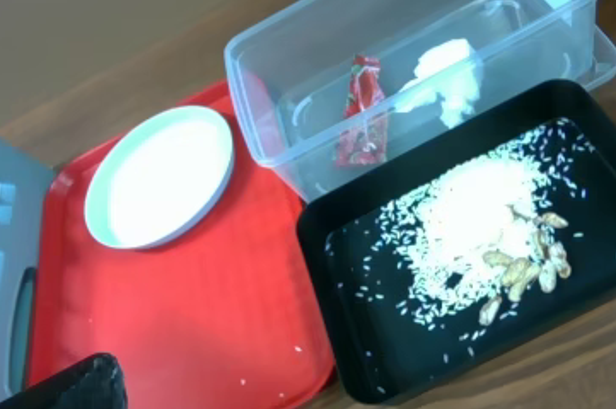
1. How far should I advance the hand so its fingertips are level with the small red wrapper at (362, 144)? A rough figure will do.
That'd be 36 cm.
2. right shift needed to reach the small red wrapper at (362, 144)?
nope
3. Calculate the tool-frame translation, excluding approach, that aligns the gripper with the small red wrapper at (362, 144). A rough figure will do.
Go 2 cm left and 9 cm down.
